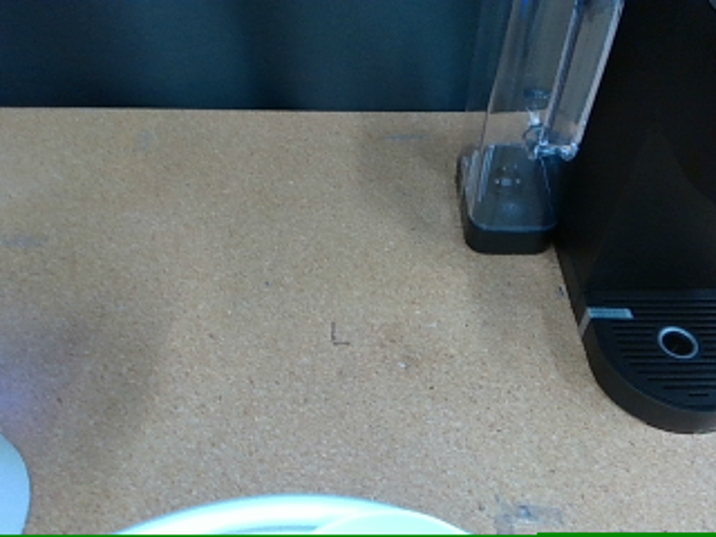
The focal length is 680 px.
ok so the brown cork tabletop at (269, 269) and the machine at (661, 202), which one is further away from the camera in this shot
The brown cork tabletop.
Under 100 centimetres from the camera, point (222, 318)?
Yes.
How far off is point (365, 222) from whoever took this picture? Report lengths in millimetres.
623 millimetres.
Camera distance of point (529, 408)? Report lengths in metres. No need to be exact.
0.50 metres.
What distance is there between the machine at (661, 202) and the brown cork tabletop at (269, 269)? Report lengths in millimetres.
309 millimetres.
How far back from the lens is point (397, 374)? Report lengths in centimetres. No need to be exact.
51 centimetres.
